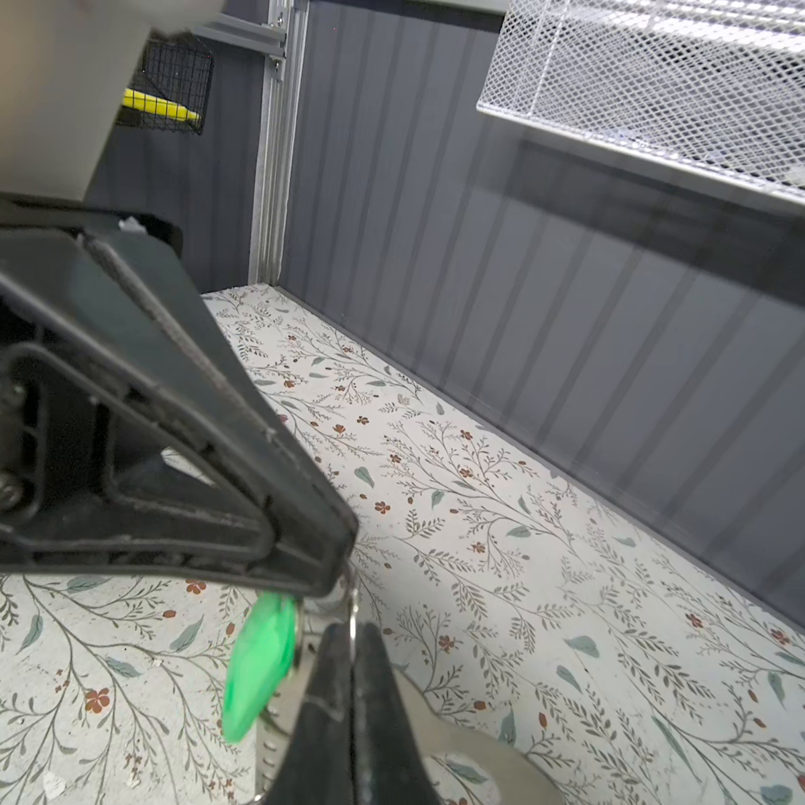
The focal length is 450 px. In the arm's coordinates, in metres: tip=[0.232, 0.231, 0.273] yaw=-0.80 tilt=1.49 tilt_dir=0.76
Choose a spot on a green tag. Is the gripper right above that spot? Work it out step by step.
Green tag: pixel (258, 669)
Spot straight below the gripper: below the picture
Gap right in the picture ~ -0.018 m
Gap up in the picture ~ -0.004 m
Picture right, in the arm's axes = (cos(yaw), sin(yaw)) = (cos(-0.80), sin(-0.80)) = (0.697, -0.717)
Picture up, in the arm's axes = (-sin(yaw), cos(yaw)) = (0.717, 0.697)
Move = gap right * picture right + gap up * picture up = -0.018 * (0.697, -0.717) + (-0.004) * (0.717, 0.697) = (-0.015, 0.010) m
Target = tip + move = (0.232, 0.231) + (-0.015, 0.010) = (0.217, 0.241) m
Distance to move = sqrt((-0.015)**2 + 0.010**2) = 0.018 m
Lined up (within 0.02 m)? 0.018 < 0.02, so yes
